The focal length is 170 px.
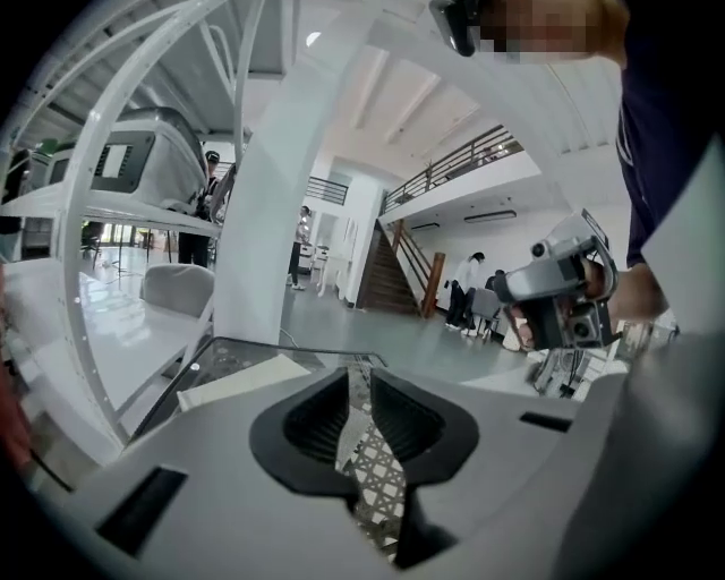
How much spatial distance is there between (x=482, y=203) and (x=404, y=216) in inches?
77.98

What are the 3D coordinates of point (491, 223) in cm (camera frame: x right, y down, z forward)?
(280.6, -135.0, 300.4)

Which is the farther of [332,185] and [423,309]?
[332,185]

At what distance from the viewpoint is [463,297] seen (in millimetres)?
2772

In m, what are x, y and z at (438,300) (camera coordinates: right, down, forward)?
(2.037, 0.364, 4.156)

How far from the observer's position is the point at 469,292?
2.71m

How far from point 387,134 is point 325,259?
4.87 meters

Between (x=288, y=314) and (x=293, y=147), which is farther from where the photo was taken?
(x=288, y=314)

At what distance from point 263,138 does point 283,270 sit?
1.536 ft

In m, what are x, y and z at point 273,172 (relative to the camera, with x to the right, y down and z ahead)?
(-0.282, -0.373, 0.462)

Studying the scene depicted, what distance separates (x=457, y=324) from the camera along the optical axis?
2.88 metres

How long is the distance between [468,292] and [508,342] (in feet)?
3.54

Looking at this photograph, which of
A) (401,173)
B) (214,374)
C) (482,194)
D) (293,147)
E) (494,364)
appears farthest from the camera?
(401,173)

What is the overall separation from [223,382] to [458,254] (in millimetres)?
4509

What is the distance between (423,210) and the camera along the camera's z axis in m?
3.67

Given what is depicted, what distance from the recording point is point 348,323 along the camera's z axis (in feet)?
6.82

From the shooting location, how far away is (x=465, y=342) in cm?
218.6

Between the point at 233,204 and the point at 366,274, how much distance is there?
2350 millimetres

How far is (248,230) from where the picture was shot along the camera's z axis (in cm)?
47.9

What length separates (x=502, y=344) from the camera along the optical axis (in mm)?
2278

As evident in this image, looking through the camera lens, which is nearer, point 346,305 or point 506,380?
point 506,380

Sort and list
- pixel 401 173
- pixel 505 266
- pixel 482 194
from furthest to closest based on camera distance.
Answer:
1. pixel 401 173
2. pixel 505 266
3. pixel 482 194

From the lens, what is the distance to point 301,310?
210.8cm
